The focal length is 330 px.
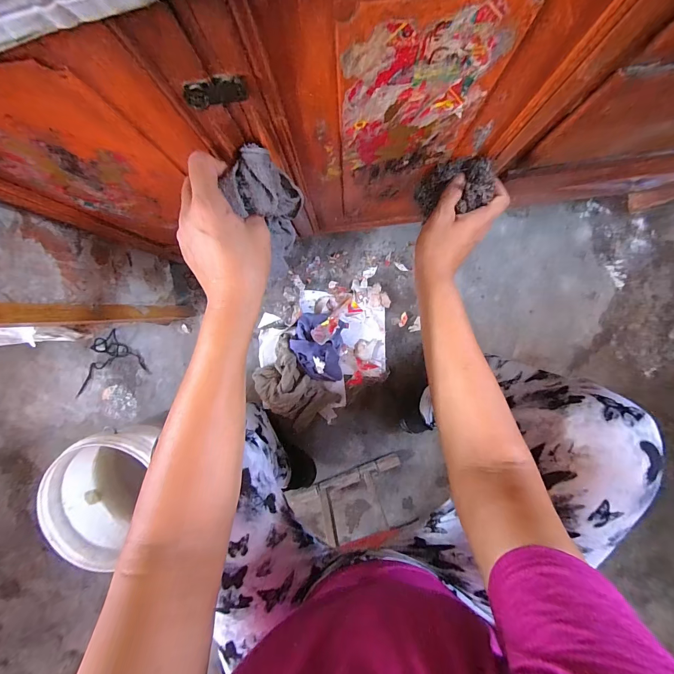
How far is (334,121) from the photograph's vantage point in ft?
0.941

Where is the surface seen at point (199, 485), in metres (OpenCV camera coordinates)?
(-0.120, 0.130, 0.287)

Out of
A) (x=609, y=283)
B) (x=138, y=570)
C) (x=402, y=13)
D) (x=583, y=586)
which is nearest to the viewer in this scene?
(x=402, y=13)

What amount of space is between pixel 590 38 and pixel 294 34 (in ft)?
0.664

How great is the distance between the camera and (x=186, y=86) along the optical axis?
0.216 m

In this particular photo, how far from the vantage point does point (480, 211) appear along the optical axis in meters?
0.378

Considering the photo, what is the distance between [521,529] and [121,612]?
0.318 meters

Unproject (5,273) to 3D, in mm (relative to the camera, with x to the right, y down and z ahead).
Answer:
(-396, -76, 392)

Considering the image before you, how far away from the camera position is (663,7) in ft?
0.680

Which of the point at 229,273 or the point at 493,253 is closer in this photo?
the point at 229,273

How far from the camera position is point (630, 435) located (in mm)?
318

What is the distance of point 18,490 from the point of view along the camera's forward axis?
86.9 centimetres

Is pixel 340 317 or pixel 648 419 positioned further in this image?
pixel 340 317

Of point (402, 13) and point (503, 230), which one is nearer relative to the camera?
point (402, 13)

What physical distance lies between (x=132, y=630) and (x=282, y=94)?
16.22 inches

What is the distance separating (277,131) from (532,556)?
1.288ft

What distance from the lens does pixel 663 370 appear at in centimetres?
79.3

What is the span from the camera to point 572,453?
0.337 metres

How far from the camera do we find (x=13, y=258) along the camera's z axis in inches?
15.95

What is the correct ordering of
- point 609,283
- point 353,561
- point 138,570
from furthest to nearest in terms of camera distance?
point 609,283 → point 353,561 → point 138,570

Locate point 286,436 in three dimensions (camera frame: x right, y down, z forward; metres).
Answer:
(-0.124, 0.242, 0.797)

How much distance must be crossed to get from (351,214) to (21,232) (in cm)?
44.0
